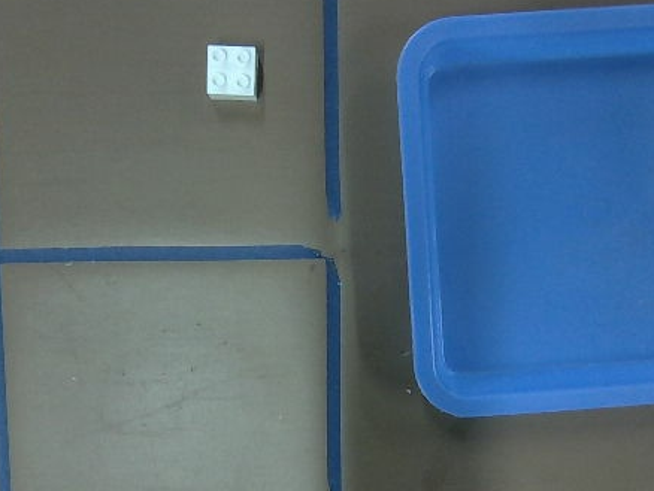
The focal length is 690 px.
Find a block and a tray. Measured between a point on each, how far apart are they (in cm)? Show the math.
Block: at (233, 75), depth ≈ 47.3 cm
Tray: at (415, 229), depth ≈ 46.1 cm
Offset in the image plane ≈ 16.3 cm
Depth offset = 47.3 − 46.1 = 1.2 cm
Straight-line distance = √(offset in the image plane² + depth offset²) = √(16.3² + 1.2²) = 16.3 cm
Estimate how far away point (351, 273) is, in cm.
49.6
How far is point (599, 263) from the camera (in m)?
0.494
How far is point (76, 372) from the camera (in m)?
0.501
